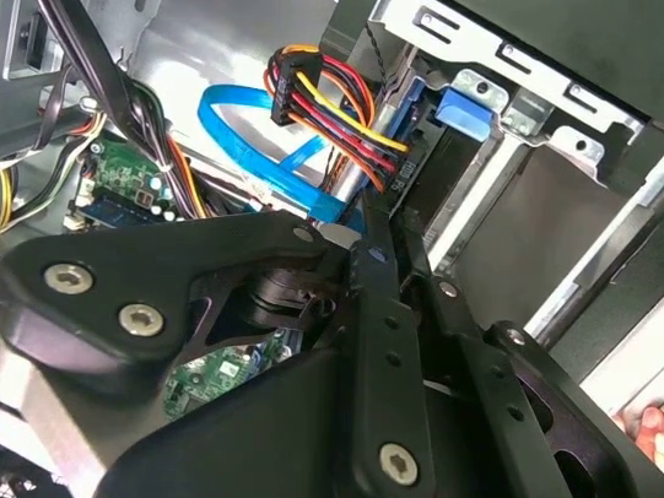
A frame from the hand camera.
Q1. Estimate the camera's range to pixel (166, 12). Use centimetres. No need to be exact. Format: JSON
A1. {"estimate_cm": 29}

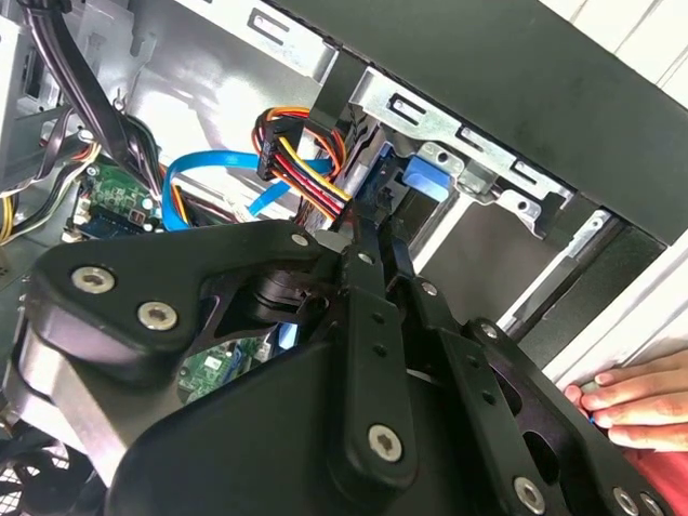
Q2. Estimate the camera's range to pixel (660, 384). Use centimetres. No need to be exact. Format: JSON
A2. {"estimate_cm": 36}

